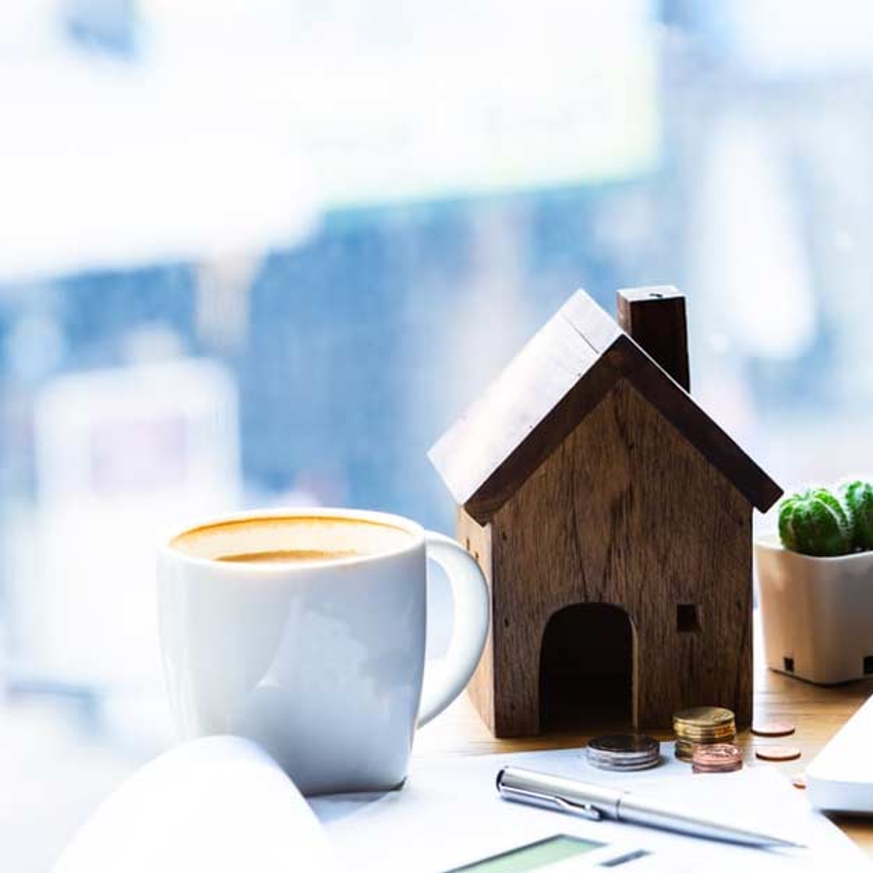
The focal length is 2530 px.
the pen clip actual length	3.7 centimeters
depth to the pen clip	89.2 centimeters
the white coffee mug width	9.8 centimeters
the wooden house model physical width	12.3 centimeters
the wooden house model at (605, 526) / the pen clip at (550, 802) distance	12.2 centimeters
